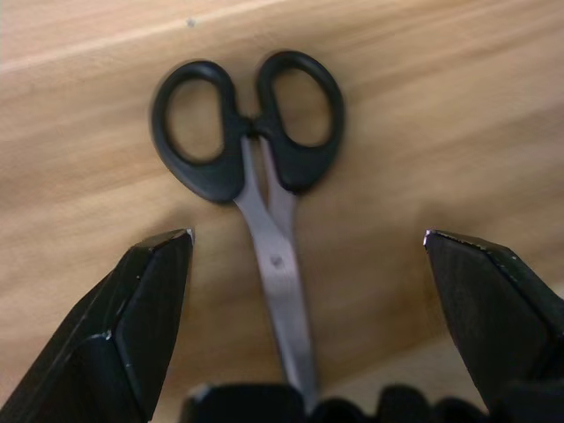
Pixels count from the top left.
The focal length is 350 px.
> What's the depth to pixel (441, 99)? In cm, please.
roughly 12.8 cm
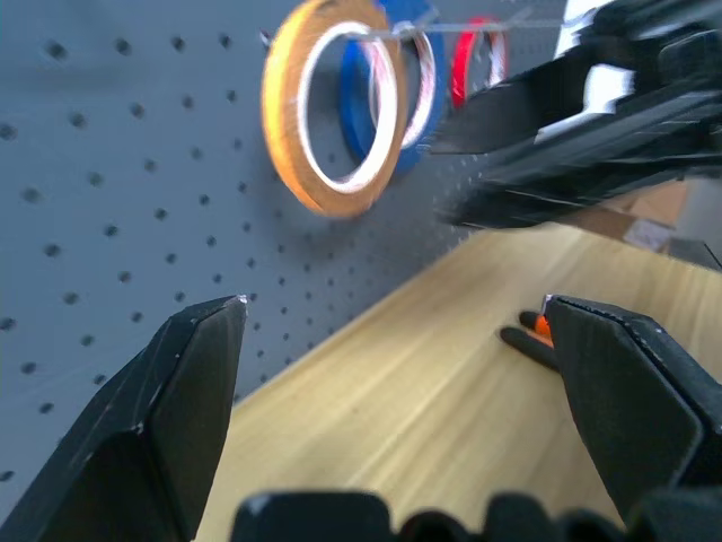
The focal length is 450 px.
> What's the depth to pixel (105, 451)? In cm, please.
roughly 5.8 cm
